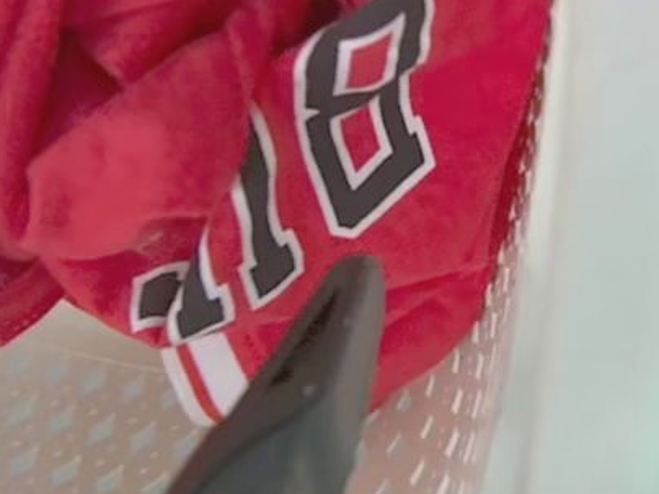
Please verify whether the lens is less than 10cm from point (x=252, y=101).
No

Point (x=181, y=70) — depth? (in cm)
Roughly 16.1cm

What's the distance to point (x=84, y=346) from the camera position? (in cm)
Roughly 28.0cm

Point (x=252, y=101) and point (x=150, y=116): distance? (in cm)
Roughly 1.9cm

